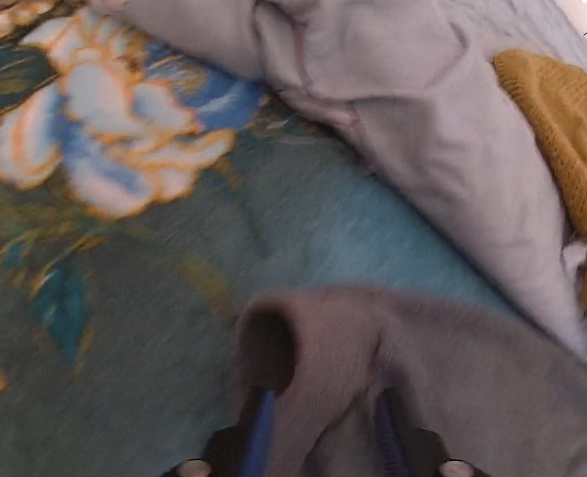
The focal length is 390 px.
Relative to the camera, the spot at pixel (543, 206) sits at a depth of 26 cm.
The camera sees the spot at pixel (228, 256) at a depth of 21 cm.
In the comparison between the spot at pixel (131, 58) and the spot at pixel (145, 213), the closer to the camera is the spot at pixel (145, 213).
Between the spot at pixel (307, 276) and the spot at pixel (75, 367), the more distant from the lens is the spot at pixel (307, 276).
